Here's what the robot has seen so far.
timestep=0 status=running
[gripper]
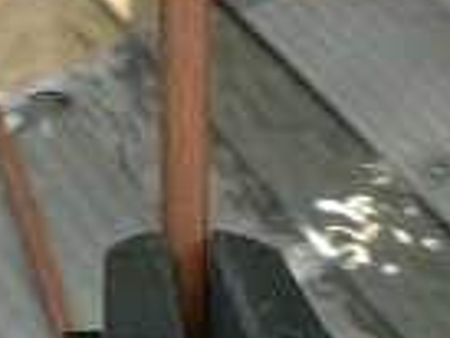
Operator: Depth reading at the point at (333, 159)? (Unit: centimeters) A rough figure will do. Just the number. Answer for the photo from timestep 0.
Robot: 24
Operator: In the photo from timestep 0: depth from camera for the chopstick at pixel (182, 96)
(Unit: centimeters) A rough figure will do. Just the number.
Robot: 9
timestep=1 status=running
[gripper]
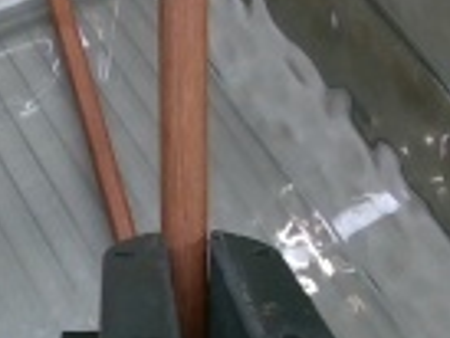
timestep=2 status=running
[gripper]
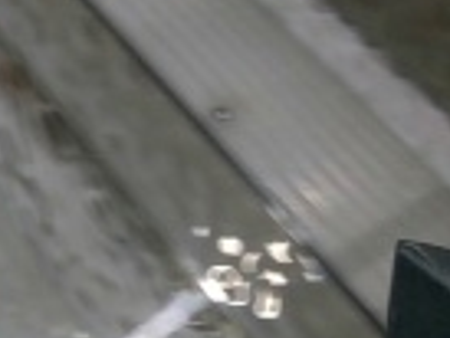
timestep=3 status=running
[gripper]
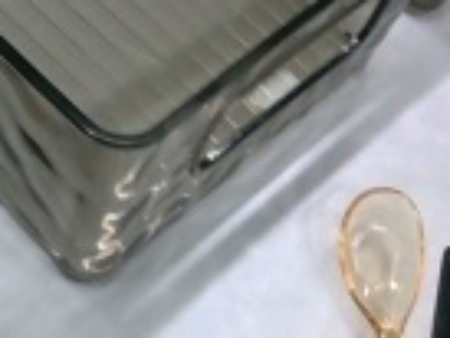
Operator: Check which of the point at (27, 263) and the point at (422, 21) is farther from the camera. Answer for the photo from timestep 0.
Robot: point at (422, 21)
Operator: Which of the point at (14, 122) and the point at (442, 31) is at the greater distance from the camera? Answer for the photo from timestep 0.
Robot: point at (442, 31)
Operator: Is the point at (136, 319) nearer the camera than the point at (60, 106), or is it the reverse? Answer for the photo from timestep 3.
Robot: point at (60, 106)
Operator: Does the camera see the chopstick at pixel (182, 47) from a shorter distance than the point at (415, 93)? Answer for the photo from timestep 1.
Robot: Yes
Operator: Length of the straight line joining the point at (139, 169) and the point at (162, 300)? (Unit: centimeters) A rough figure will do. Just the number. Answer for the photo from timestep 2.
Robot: 6
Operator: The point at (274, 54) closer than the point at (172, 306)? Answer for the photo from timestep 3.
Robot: Yes
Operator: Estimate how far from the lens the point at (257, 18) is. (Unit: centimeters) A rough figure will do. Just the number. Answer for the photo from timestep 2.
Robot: 38
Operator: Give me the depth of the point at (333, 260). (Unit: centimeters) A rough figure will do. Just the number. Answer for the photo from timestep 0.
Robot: 20
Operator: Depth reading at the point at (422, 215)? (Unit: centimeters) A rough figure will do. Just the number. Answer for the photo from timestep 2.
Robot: 33
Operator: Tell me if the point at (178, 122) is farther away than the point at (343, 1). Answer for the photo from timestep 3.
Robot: No
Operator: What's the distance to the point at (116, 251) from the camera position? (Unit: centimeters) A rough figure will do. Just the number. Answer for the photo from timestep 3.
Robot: 20
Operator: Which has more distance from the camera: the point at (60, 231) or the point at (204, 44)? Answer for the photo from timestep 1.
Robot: point at (60, 231)
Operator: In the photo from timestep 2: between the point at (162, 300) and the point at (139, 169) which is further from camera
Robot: point at (139, 169)
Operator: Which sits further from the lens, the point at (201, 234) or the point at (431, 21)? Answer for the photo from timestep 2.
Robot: point at (431, 21)
